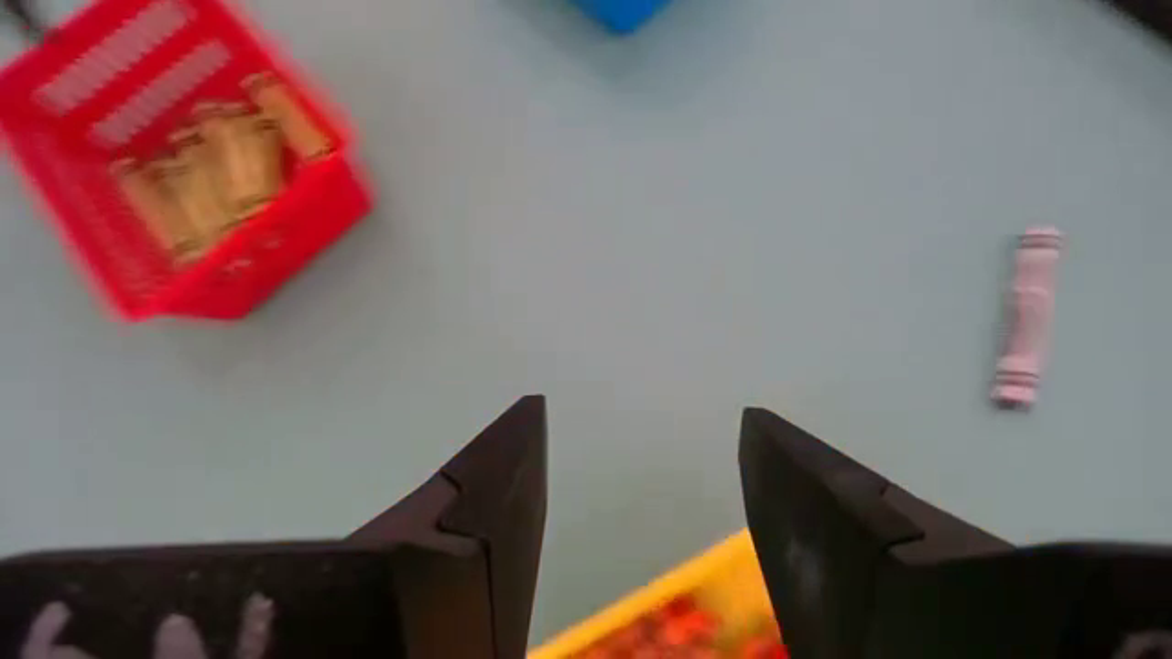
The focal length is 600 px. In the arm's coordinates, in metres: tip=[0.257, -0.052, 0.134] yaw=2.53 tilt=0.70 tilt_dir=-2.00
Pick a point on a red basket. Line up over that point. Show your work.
Red basket: at (103, 88)
Spot straight below the gripper: (669, 489)
Error right in the picture ≈ -0.256 m
Error up in the picture ≈ 0.179 m
Picture right, in the arm's axes = (cos(yaw), sin(yaw)) = (cos(2.53), sin(2.53)) = (-0.819, 0.574)
Picture up, in the arm's axes = (-sin(yaw), cos(yaw)) = (-0.574, -0.819)
Move = error right × picture right + error up × picture up = -0.256 × (-0.819, 0.574) + 0.179 × (-0.574, -0.819) = (0.107, -0.294) m
Goal = tip + move = (0.257, -0.052) + (0.107, -0.294) = (0.364, -0.346) m
Length of the move = √(0.107² + (-0.294)²) = 0.313 m
Lined up before the move (within 0.02 m)? 0.313 ≥ 0.02, so no
